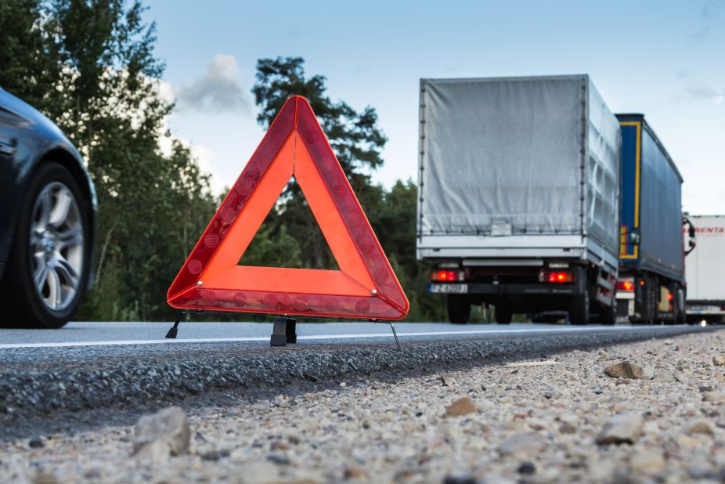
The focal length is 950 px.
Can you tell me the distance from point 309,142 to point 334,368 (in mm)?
1223

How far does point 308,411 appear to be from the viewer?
10.4 ft

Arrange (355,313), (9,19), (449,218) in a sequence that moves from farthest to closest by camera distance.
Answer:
(9,19) → (449,218) → (355,313)

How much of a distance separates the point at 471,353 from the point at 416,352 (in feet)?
2.36

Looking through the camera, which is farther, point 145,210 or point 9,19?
point 145,210

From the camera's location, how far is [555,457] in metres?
2.15

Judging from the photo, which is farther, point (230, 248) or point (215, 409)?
point (230, 248)

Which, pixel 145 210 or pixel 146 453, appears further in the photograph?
pixel 145 210

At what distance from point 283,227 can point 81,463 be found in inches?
1168

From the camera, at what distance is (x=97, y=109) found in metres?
26.8

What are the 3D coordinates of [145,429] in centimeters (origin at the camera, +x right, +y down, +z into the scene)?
(-54, 47, 238)

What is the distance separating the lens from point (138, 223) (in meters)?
29.2

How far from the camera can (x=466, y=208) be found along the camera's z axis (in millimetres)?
15291

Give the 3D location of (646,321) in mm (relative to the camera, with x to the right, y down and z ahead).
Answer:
(6915, 1936, 23280)

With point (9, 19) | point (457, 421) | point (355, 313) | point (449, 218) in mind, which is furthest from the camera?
point (9, 19)

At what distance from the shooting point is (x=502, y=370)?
504 centimetres

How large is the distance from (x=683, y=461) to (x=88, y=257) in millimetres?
4782

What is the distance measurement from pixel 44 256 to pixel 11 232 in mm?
498

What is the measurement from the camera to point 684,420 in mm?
2750

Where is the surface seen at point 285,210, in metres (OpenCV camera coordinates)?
(-3.30, -1.35, 40.61)

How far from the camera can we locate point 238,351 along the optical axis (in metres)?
4.29

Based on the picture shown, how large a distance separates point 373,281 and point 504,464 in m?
2.60

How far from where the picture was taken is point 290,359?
4.06 m
